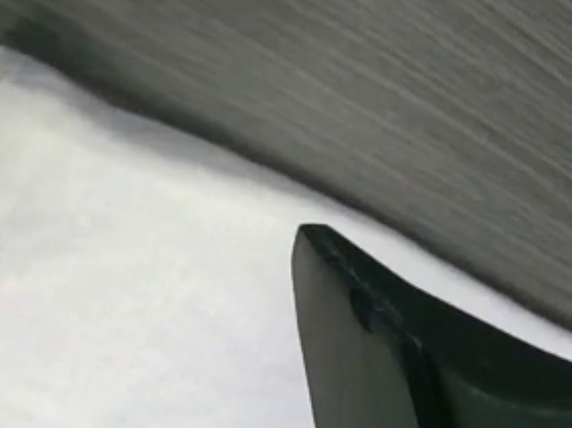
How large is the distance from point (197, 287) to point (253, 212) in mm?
30

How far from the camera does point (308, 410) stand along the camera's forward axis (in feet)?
0.899

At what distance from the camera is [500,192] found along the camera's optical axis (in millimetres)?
246

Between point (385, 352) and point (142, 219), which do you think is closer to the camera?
point (385, 352)

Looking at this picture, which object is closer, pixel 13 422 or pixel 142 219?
pixel 142 219

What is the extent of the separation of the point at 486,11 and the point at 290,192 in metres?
0.072

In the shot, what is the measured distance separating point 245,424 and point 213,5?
0.143 m

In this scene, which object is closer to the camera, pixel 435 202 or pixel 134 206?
pixel 134 206

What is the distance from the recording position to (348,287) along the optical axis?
0.112 meters

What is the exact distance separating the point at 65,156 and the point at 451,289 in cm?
12.5

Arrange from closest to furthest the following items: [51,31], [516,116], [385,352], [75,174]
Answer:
[385,352] < [51,31] < [75,174] < [516,116]

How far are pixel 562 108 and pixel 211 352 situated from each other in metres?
0.127

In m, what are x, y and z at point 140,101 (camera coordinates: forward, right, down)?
(0.207, -0.039, -0.030)

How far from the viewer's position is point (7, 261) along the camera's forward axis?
22.1cm

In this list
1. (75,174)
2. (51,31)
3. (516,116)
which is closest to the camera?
(51,31)

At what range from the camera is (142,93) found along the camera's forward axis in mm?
206

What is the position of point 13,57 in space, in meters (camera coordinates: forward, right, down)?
(0.191, -0.069, -0.039)

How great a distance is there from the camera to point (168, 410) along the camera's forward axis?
0.261 meters

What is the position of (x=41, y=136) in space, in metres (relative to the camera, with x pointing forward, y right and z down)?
(0.204, -0.065, -0.020)

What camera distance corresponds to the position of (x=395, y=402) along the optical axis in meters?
0.094

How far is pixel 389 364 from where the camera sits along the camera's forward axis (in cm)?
9.6

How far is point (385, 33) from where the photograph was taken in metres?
0.213

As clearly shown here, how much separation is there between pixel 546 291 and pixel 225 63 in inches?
5.22
